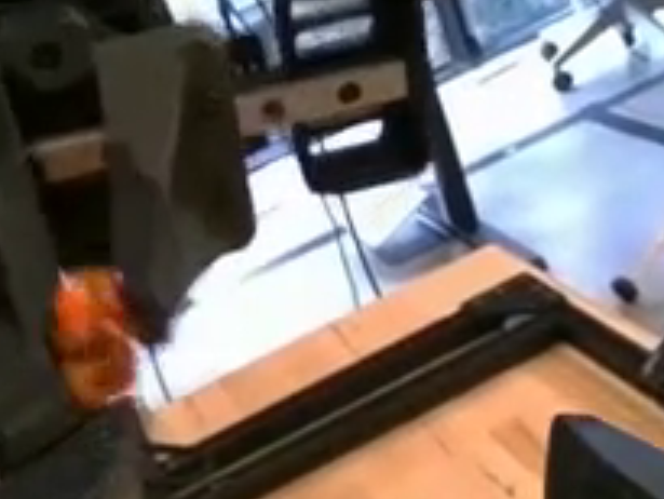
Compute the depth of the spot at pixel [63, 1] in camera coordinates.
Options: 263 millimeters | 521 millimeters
263 millimeters

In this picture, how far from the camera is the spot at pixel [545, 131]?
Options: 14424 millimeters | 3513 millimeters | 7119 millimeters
3513 millimeters

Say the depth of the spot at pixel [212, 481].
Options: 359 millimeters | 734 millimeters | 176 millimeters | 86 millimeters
734 millimeters

